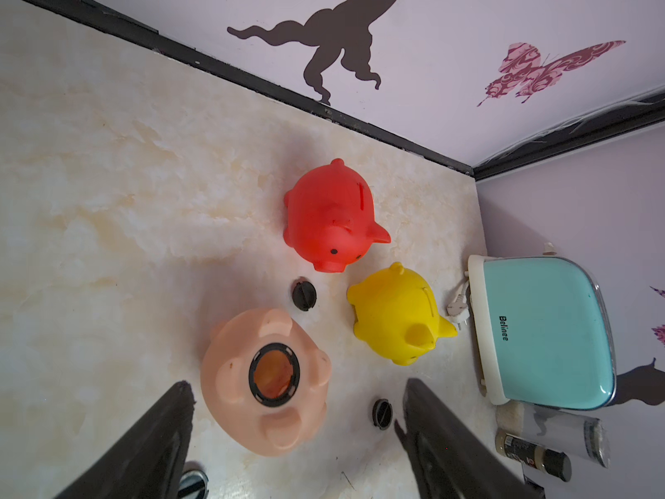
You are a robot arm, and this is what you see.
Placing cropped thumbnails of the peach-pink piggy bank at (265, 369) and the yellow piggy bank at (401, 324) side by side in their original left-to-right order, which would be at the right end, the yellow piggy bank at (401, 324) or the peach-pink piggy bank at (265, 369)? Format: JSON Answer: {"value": "the yellow piggy bank"}
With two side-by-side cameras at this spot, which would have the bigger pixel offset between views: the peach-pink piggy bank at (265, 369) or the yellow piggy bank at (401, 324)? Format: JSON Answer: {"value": "the peach-pink piggy bank"}
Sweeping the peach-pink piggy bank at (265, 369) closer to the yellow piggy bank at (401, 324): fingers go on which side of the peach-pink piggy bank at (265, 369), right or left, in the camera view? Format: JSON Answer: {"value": "left"}
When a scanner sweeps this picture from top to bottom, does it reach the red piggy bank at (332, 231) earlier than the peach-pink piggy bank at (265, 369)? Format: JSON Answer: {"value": "yes"}
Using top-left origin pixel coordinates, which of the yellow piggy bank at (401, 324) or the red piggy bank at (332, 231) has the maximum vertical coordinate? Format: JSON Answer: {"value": "the yellow piggy bank"}
